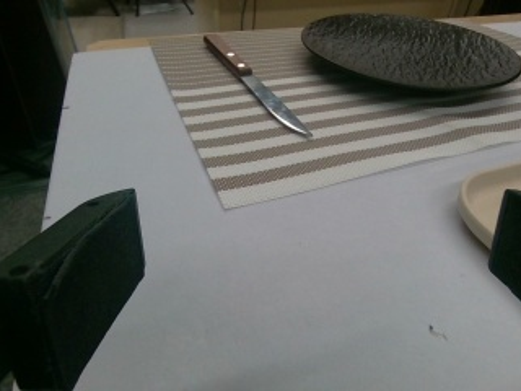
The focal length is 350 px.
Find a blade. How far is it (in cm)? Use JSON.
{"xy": [272, 101], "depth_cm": 27.9}
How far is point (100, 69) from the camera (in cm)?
32.1
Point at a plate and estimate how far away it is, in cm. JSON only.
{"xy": [419, 52], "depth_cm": 36.9}
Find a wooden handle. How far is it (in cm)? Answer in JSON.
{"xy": [217, 44], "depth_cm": 35.4}
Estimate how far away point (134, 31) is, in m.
2.393
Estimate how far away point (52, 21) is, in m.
1.200
